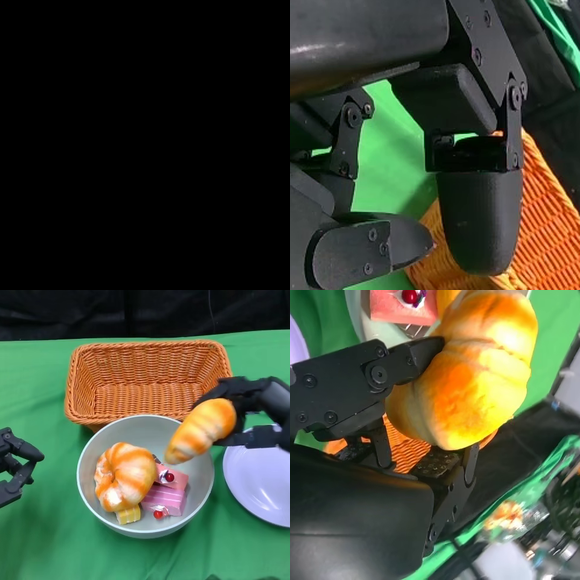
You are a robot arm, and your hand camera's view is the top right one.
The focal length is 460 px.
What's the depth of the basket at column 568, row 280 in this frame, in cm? Looks like 43.6 centimetres.
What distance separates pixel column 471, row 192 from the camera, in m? Roughly 0.141 metres.
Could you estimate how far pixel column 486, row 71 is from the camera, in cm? Estimated at 12.9 centimetres.
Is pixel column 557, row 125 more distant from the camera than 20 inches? Yes
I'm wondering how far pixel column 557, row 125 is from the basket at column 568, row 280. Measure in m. ~0.459 metres
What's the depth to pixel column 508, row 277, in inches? I'd estimate 10.6 inches.
